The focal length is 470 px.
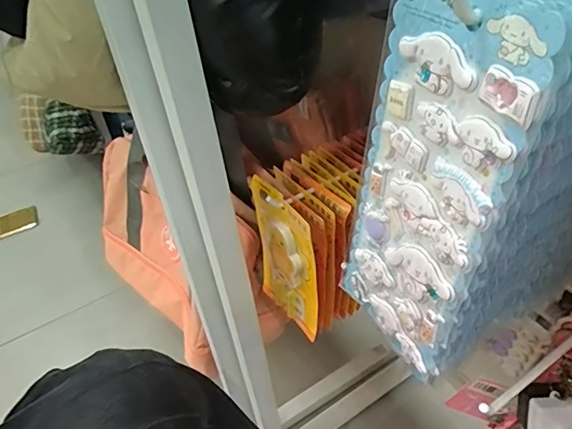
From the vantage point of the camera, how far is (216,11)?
32.9 cm

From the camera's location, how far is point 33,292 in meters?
1.315

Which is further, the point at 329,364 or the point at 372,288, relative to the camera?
the point at 329,364

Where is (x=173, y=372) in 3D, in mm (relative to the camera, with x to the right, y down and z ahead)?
(-92, 130, 382)

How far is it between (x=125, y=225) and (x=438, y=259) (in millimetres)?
769

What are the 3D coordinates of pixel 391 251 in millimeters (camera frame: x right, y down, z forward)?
(63, 22, 280)

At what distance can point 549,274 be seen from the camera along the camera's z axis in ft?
0.973

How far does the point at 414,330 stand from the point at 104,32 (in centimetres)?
32.2

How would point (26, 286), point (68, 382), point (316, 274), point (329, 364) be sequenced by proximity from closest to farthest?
point (68, 382), point (316, 274), point (329, 364), point (26, 286)

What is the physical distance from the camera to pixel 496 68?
0.184m

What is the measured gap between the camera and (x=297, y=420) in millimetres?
888

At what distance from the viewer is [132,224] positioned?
2.909 feet

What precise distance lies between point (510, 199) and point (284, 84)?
0.212m

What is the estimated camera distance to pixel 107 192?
901 mm

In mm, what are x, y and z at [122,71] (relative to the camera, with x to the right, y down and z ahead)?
(-138, -121, 395)

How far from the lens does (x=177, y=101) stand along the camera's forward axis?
0.366 m

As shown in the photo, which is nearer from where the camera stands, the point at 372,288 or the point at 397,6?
the point at 397,6

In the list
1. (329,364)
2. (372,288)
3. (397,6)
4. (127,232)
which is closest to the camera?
(397,6)

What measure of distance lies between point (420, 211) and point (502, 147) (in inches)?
2.59

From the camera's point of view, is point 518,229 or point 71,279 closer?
point 518,229

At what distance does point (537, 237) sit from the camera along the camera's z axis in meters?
0.250

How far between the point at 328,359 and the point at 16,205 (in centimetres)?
129.2

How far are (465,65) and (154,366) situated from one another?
1.042ft
